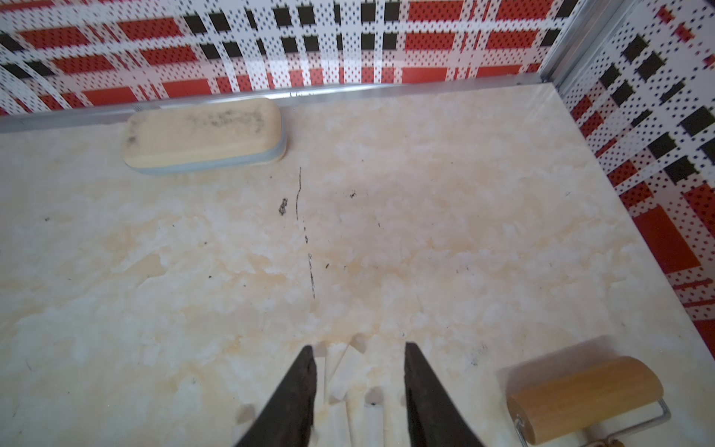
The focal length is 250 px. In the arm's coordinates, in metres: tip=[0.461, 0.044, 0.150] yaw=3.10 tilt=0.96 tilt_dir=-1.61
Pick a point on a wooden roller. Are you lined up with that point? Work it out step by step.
Wooden roller: at (567, 404)
Spot straight below the gripper: (360, 363)
Gap right in the image ≈ 0.150 m
Gap up in the image ≈ -0.023 m
Image right, in the arm's axes = (cos(yaw), sin(yaw)) = (cos(3.10), sin(3.10)) = (-0.999, 0.042)
Image up, in the arm's axes = (-sin(yaw), cos(yaw)) = (-0.042, -0.999)
Move = gap right × image right + gap up × image up = 0.150 × (-0.999, 0.042) + (-0.023) × (-0.042, -0.999) = (-0.149, 0.029) m
Target = tip + move = (0.461, 0.044) + (-0.149, 0.029) = (0.312, 0.073) m
Length of the move = √((-0.149)² + 0.029²) = 0.152 m
Lined up (within 0.02 m)? 0.152 ≥ 0.02, so no
